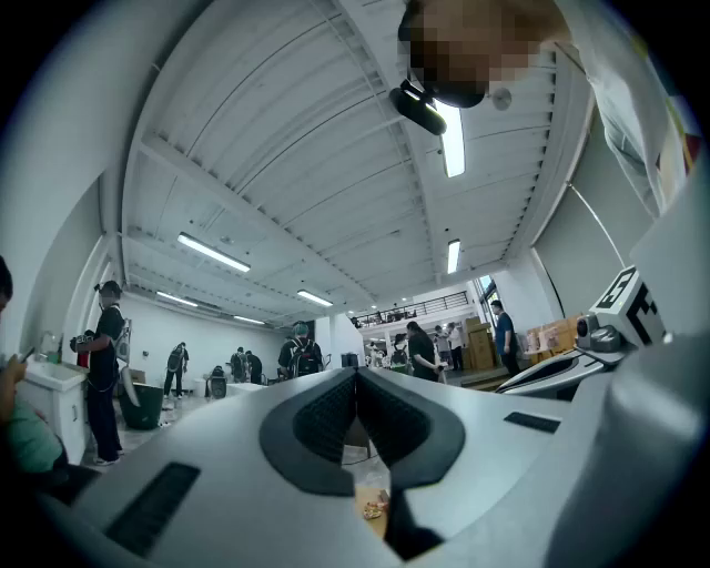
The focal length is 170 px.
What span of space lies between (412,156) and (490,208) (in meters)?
1.730

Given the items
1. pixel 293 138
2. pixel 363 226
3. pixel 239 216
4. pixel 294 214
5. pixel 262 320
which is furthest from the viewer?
pixel 262 320

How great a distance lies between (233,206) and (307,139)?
3.604ft

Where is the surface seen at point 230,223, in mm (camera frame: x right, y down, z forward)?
(-1743, -886, 1970)

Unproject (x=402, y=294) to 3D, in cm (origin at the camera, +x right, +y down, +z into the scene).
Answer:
(140.8, 24.3, 480.2)

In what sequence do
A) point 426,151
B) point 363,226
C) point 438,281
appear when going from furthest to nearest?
1. point 438,281
2. point 363,226
3. point 426,151

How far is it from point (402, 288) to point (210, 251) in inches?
178.48

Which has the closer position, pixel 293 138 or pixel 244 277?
pixel 293 138

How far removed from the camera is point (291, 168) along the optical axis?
146.9cm

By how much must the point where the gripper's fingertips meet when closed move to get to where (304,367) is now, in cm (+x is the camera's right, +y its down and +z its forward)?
(-52.7, 80.3, 151.3)

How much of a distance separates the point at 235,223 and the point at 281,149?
4.187 ft

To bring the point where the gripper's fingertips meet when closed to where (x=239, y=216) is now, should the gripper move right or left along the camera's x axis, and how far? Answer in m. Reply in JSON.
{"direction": "left", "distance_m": 1.380}

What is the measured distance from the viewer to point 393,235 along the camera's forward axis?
2656 millimetres

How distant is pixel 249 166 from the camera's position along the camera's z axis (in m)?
1.353

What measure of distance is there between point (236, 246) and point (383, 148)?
101.43 inches

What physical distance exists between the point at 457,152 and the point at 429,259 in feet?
8.320

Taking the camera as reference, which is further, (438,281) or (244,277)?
(438,281)

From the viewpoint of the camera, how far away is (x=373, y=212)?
7.095 feet

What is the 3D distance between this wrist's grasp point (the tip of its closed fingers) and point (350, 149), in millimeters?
1877

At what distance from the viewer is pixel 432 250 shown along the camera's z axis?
3035 mm

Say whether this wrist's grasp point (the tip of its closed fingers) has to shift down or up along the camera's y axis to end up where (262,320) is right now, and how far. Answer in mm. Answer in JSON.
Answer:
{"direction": "down", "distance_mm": 1060}

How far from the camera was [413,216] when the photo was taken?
2.279m

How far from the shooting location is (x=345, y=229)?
2.421 metres

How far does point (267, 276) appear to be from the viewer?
343.1 centimetres

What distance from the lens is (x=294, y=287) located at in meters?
4.082

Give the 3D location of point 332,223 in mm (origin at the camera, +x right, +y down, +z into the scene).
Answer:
(-310, -893, 2288)

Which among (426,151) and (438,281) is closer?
(426,151)
